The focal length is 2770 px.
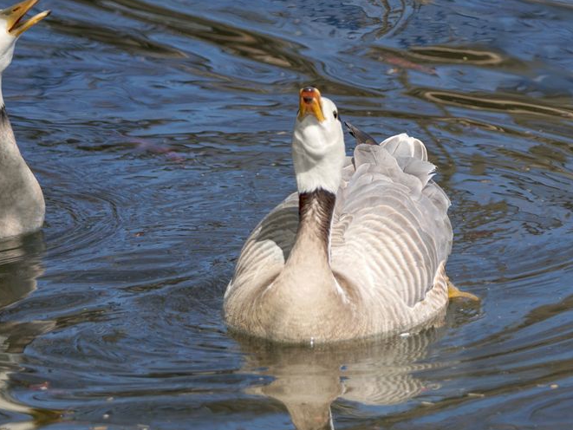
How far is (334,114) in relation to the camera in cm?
1433

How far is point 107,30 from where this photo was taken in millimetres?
25932

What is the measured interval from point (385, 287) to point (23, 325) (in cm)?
207

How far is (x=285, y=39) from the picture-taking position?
25.3m

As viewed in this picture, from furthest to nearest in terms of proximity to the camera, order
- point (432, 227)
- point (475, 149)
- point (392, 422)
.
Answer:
1. point (475, 149)
2. point (432, 227)
3. point (392, 422)

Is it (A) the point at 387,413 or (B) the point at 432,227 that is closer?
(A) the point at 387,413

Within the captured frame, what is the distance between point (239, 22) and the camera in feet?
85.2

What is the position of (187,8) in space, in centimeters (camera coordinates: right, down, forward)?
(-95, -199, 2673)

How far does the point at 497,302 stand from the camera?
1612cm

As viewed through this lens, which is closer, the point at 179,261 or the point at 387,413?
the point at 387,413

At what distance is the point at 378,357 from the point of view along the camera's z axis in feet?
48.8

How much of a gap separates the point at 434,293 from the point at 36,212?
368cm

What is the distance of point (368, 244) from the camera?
1605 cm

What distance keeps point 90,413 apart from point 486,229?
5537 mm

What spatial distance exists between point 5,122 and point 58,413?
17.9ft

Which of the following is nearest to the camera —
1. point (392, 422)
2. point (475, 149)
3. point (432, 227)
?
point (392, 422)

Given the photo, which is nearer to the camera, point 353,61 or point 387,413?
point 387,413

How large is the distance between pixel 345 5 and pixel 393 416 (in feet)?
44.0

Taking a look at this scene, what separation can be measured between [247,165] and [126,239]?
8.33 ft

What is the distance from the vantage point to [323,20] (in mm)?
26021

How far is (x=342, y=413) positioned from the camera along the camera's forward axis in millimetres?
13484

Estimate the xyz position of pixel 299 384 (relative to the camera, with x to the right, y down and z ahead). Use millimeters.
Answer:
(66, 865, 14148)

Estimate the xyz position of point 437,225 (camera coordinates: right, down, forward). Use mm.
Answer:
(914, 66, 16802)
